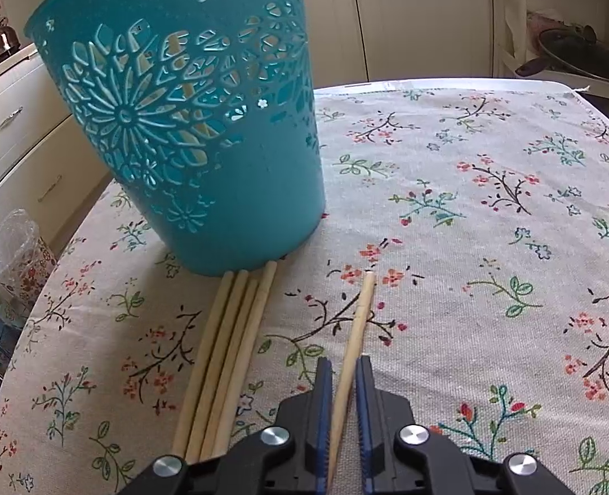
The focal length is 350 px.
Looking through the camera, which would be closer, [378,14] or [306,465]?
[306,465]

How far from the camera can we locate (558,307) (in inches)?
4.70

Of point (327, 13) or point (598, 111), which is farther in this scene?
point (327, 13)

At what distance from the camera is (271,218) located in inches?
6.52

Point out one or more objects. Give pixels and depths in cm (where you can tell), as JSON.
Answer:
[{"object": "pan", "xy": [576, 54], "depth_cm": 55.1}, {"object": "teal cut-out basket", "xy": [199, 133], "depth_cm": 12.2}, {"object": "flowered tablecloth", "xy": [542, 246], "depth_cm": 14.5}, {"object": "plastic bag", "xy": [16, 257]}]

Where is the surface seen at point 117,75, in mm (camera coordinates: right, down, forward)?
(-66, -61, 98)

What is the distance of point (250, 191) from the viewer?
150 millimetres

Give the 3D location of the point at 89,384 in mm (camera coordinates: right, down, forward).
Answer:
(-118, 68, 150)

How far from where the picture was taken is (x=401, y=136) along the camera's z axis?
244 millimetres

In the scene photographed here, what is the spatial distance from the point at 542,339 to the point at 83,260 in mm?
295

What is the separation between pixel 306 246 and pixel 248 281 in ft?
0.118

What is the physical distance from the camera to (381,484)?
2.40 inches

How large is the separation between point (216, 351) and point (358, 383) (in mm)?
70

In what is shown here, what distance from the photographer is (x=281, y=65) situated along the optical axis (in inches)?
4.89

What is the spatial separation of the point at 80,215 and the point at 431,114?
4.645ft

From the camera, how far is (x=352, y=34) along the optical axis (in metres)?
0.856

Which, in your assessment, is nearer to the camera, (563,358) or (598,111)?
(563,358)

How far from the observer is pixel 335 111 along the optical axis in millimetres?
300
